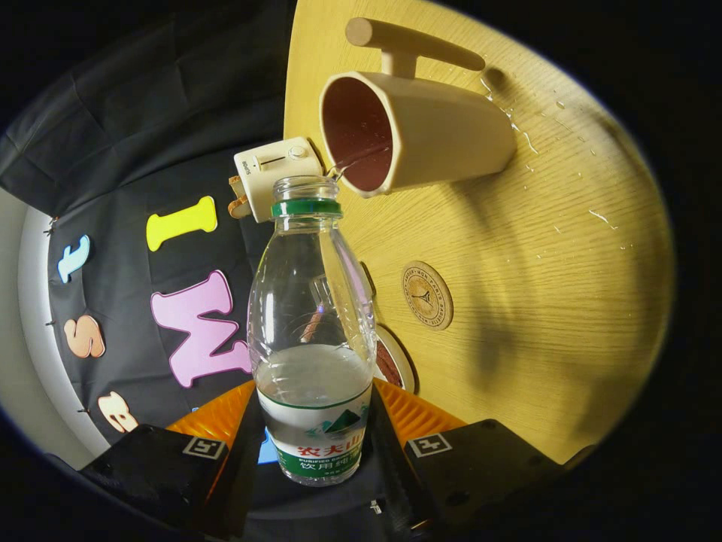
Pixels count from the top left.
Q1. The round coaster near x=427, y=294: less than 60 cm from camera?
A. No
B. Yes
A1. B.

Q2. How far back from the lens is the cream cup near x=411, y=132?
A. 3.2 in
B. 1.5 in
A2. A.

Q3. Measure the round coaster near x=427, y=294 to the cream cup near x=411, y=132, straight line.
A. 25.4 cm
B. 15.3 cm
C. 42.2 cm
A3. A.

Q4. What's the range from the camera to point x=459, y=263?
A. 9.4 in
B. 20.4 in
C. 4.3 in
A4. A.

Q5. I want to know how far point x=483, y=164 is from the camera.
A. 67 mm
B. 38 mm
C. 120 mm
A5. C.

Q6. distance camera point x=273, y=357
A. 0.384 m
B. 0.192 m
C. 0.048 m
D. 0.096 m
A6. D.

